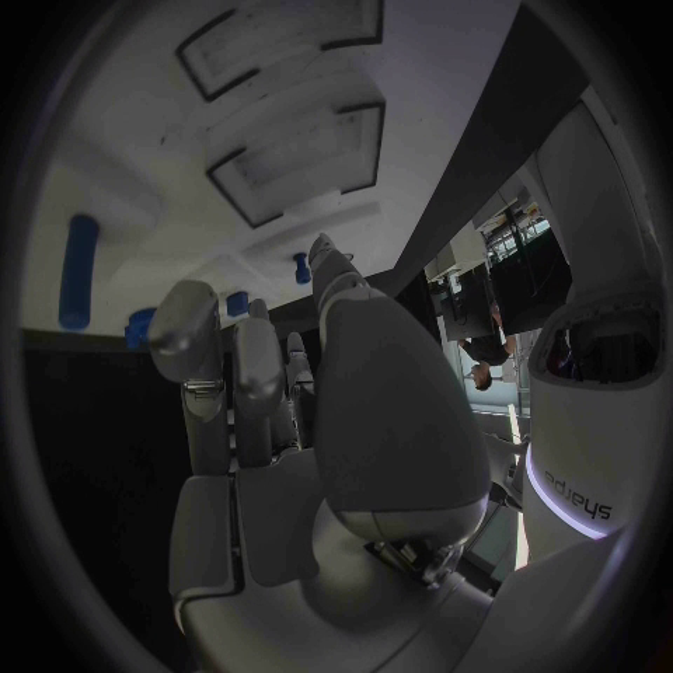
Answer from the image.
> Taking depth into account, what's the distance between the spot at pixel column 354, row 168 and the spot at pixel column 209, row 272 in cm? Number only.
12.9
> For this image, determine the depth of the spot at pixel column 379, row 150. In cm, please. Number only.
6.5
> Of the spot at pixel column 209, row 272 and the spot at pixel column 289, row 279, which sits deeper in the scene?
spot at pixel column 289, row 279
> What depth would a depth sensor at the camera report for the spot at pixel column 361, row 153 in cm? Number only.
6.4
